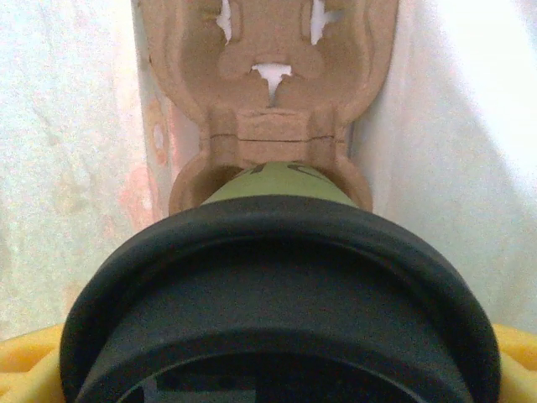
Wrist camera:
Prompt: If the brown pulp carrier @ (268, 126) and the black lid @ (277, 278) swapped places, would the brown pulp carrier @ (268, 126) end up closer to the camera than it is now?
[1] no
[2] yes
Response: 2

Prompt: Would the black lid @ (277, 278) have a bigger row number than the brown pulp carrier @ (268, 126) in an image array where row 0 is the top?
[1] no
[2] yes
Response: 2

